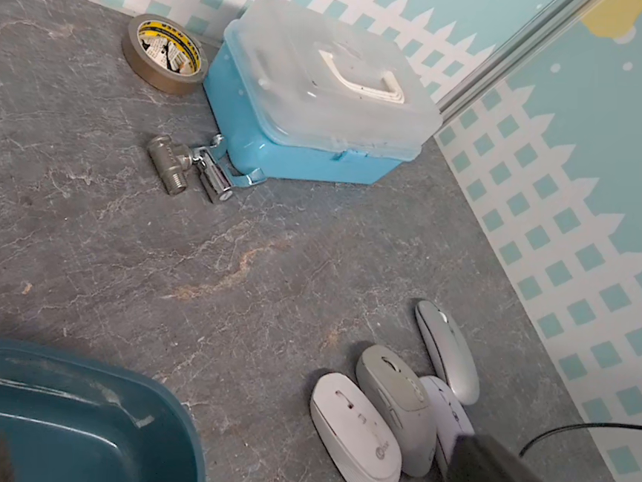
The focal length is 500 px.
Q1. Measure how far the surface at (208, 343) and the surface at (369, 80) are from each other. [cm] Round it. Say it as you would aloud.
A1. thirty-two centimetres

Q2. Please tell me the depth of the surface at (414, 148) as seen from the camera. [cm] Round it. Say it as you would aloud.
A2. sixty-five centimetres

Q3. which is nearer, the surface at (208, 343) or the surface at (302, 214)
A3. the surface at (208, 343)

